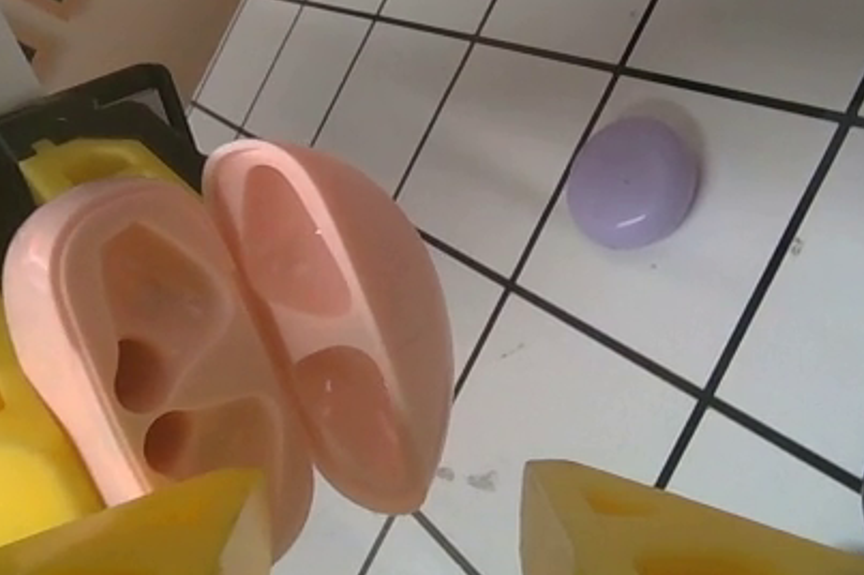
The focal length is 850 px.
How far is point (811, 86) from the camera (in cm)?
28.3
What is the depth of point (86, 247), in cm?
8.8
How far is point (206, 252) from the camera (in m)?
0.098
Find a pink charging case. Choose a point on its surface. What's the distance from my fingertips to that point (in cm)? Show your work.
Where the fingertips would meet: at (395, 508), depth ≈ 9.3 cm
Pink charging case: at (260, 327), depth ≈ 10.5 cm
Forward = object depth − fingertip depth = 10.5 − 9.3 = 1.2 cm
Right of the fingertips ≈ -1.7 cm
Down from the fingertips ≈ -1.8 cm
Straight-line distance = √(forward² + right² + down²) = √(1.2² + (-1.7)² + (-1.8)²) = 2.8 cm
